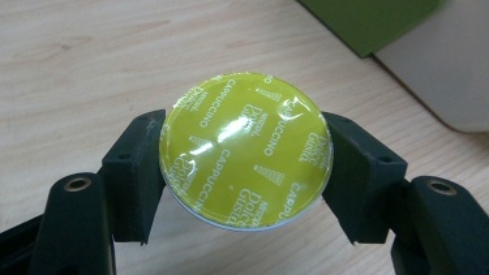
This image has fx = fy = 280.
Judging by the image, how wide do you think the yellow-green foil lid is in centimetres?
4.8
